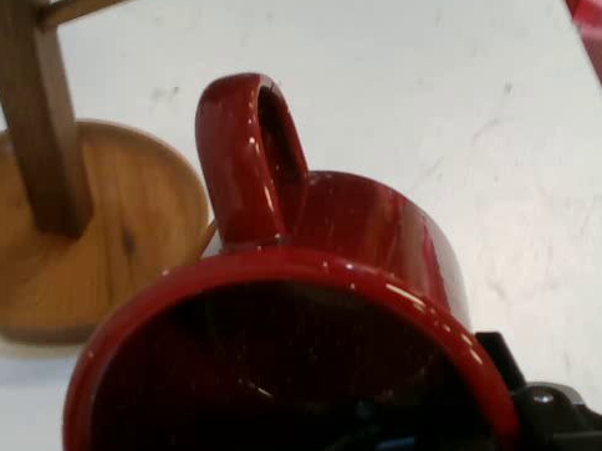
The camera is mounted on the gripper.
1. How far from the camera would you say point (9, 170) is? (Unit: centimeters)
42.4 centimeters.
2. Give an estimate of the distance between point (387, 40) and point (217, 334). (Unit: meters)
0.411 meters.
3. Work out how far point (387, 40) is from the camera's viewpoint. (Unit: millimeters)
564 millimeters.
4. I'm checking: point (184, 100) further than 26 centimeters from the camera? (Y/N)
Y.
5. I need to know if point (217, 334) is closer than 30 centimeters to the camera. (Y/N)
Y.
